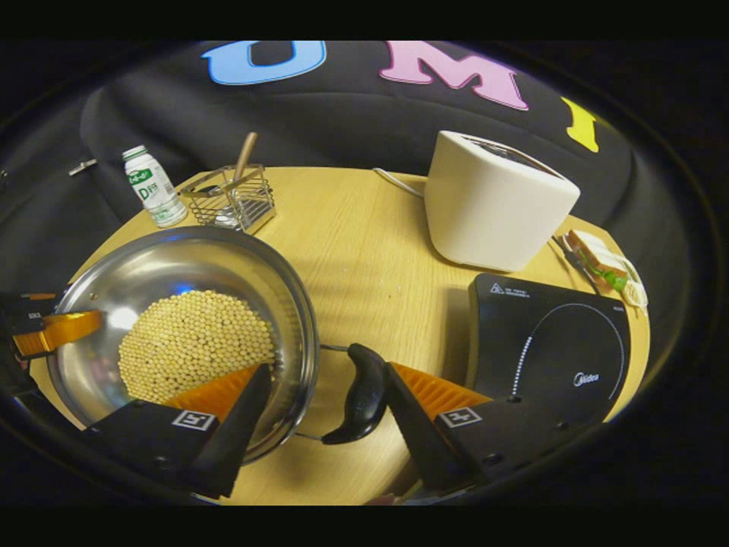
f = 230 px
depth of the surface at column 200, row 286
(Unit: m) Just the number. 0.180
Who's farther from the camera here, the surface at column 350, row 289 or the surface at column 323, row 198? surface at column 323, row 198
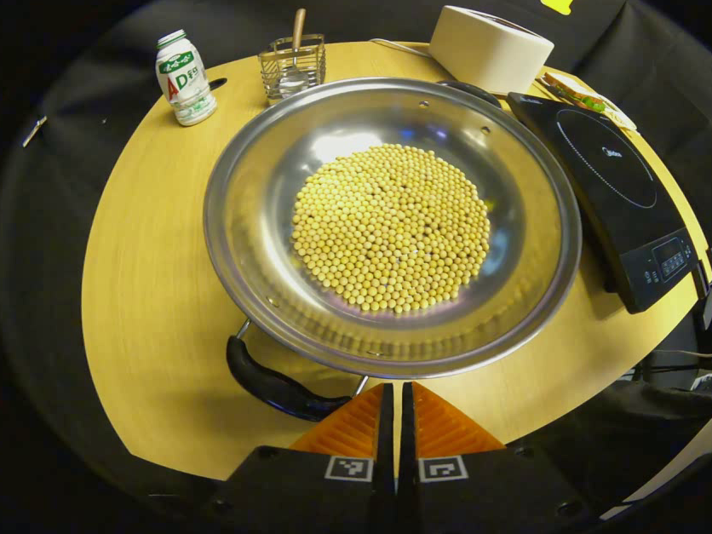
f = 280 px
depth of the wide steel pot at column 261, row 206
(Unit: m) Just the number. 0.206
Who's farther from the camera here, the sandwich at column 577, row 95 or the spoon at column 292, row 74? sandwich
